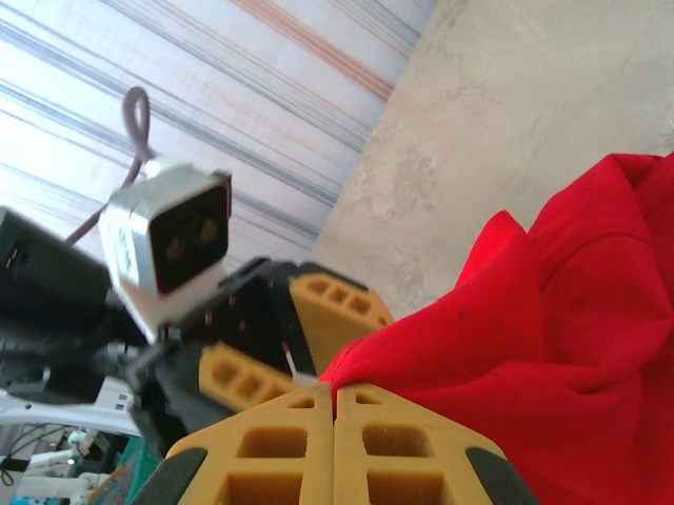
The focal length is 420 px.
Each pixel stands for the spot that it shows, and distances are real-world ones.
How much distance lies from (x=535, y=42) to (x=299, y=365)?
1.373ft

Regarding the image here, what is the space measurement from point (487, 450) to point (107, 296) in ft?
0.696

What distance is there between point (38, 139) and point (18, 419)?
16.67 inches

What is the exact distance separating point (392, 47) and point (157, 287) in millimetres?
719

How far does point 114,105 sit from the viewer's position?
64.6 cm

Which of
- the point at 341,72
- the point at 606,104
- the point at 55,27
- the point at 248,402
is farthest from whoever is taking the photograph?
the point at 341,72

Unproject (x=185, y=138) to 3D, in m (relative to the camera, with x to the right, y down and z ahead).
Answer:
(-0.249, -0.187, 0.691)

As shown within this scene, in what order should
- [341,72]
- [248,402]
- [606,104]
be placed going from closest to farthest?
[248,402] < [606,104] < [341,72]

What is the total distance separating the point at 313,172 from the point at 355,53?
223mm

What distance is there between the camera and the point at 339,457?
0.202ft

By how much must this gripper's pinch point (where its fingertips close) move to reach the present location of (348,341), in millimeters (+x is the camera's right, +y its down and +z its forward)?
(6, 10, 104)

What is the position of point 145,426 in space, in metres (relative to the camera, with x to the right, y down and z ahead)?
(-0.078, 0.073, 0.171)

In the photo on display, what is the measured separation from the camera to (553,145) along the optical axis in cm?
35.8

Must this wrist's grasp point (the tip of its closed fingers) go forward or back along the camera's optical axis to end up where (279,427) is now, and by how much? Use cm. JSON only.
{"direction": "back", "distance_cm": 2.2}

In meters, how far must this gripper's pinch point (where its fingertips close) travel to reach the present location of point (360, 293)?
0.112

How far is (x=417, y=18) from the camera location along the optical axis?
74.7 cm

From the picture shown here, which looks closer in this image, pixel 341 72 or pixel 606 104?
pixel 606 104

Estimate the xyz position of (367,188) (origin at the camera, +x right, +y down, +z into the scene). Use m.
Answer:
(0.051, -0.095, 0.646)

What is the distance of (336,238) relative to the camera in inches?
26.54

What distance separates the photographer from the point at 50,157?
2.099 feet

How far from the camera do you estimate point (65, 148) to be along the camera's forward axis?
64.3 cm

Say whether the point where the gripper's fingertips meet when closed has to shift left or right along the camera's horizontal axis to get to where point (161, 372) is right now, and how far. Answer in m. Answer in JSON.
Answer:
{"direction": "left", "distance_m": 0.067}

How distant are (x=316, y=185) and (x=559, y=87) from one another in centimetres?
47.1

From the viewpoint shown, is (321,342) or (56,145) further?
(56,145)

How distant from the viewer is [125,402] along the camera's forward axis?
439 mm

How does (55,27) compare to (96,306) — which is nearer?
(96,306)

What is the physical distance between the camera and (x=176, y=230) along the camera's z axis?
6.46 inches
